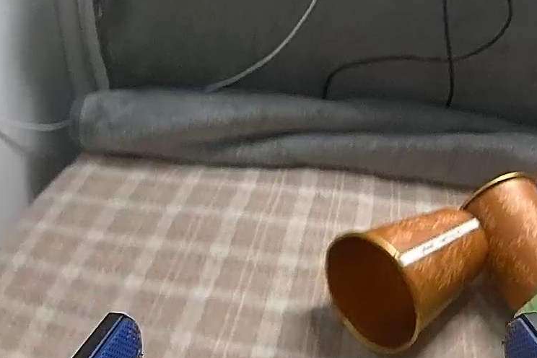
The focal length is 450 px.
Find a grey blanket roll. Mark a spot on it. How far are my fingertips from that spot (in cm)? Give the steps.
Where the fingertips would meet: at (323, 305), depth ~ 13.1 cm
Grey blanket roll: at (377, 137), depth ~ 36.7 cm
Ahead = object depth - fingertip depth = 36.7 - 13.1 = 23.6 cm
Right of the fingertips ~ 4.5 cm
Down from the fingertips ~ -7.8 cm
Total distance = sqrt(ahead**2 + right**2 + down**2) = sqrt(23.6**2 + 4.5**2 + (-7.8)**2) = 25.3 cm
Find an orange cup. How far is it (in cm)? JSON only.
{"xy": [438, 251], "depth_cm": 23.2}
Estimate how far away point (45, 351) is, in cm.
21.1
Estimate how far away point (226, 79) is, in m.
0.392
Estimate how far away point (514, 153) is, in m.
0.355
